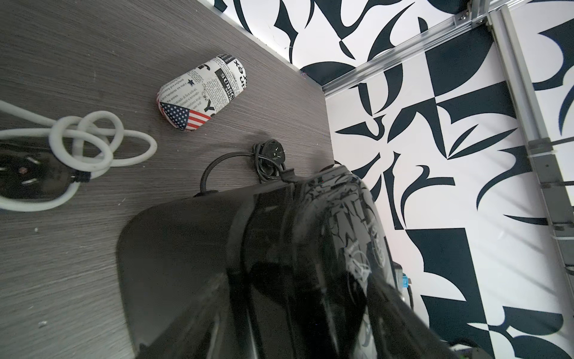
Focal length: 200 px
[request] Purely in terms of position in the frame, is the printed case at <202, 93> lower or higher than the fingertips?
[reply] higher
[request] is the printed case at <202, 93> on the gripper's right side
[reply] no
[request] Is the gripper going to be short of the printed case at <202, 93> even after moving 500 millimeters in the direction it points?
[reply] no
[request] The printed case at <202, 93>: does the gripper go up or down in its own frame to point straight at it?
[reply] up
